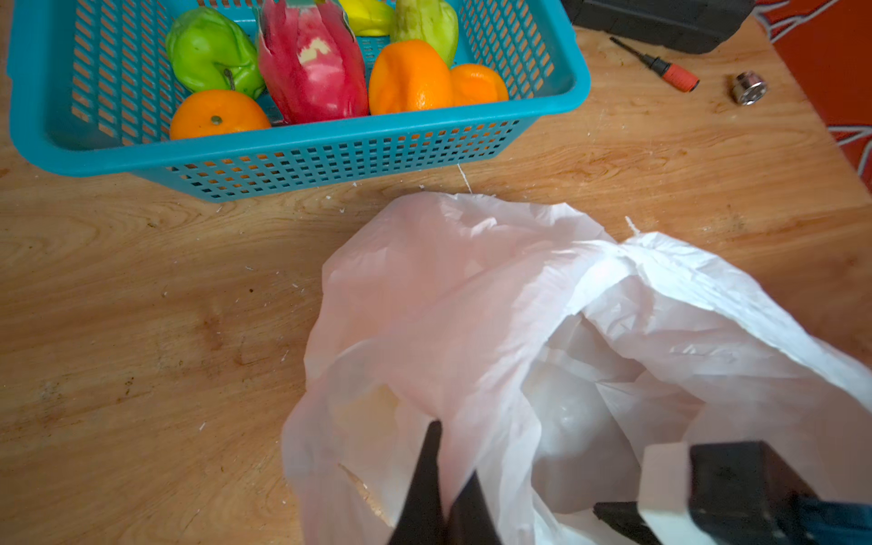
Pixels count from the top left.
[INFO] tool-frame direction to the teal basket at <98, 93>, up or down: up
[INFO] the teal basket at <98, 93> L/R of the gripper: left
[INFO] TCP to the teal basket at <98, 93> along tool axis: 16.3 cm
